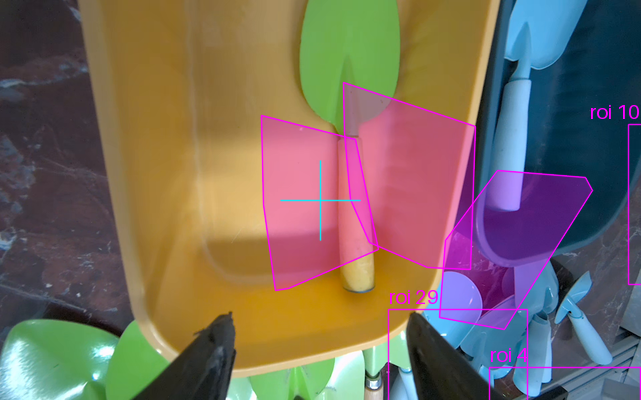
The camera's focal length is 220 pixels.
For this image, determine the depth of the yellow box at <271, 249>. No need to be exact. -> Around 172 mm.
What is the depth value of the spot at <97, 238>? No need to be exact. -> Around 141 mm.
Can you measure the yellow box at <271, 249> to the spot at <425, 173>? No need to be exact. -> Around 121 mm.
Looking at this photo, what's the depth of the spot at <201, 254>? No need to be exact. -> Around 154 mm.
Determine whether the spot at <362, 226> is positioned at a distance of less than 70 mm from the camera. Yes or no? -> No.
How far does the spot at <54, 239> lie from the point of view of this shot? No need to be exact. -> Around 134 mm.
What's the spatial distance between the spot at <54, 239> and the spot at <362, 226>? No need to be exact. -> Around 190 mm.
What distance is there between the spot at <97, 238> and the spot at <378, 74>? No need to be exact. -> Around 210 mm.
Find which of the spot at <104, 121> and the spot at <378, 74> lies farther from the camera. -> The spot at <378, 74>.
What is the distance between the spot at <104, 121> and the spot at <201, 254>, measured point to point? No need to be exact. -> Around 98 mm.
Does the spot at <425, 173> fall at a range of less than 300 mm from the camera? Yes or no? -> Yes.
